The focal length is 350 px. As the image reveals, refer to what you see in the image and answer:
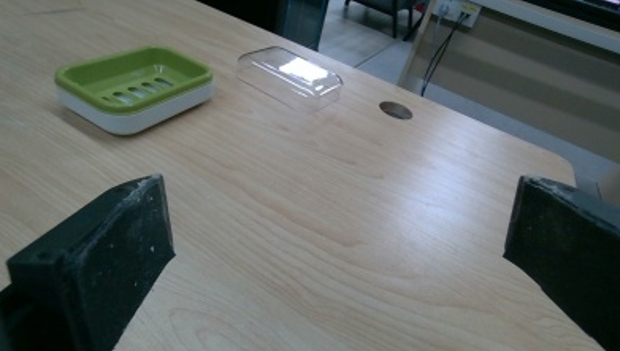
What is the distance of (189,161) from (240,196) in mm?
63

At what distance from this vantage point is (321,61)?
57.6cm

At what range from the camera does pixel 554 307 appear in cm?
26.2

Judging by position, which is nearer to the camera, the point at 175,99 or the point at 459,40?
the point at 175,99

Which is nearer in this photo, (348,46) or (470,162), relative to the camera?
(470,162)

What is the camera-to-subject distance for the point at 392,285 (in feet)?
0.823

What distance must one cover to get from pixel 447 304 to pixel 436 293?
10 millimetres

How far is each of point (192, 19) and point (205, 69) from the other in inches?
12.10

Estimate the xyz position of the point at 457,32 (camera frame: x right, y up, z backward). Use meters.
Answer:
(0.592, 0.572, -1.359)

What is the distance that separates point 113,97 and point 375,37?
2833 mm

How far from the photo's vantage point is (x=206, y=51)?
0.523 meters

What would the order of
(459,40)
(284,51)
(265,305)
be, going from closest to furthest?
1. (265,305)
2. (284,51)
3. (459,40)

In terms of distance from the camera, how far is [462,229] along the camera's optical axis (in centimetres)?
31.2

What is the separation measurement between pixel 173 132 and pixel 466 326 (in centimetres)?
30.5

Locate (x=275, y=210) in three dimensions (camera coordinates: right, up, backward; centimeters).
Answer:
(-2.9, -2.9, -28.7)

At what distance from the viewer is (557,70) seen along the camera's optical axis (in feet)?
4.131

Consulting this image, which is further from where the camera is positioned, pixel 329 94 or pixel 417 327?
pixel 329 94

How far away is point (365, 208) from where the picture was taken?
1.012 ft

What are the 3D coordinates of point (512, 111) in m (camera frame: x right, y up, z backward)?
(0.841, 0.263, -1.396)

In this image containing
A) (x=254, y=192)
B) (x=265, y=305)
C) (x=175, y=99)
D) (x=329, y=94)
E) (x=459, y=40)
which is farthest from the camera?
(x=459, y=40)

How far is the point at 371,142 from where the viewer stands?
1.314ft

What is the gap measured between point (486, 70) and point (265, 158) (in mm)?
1345

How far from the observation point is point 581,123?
1.304 metres
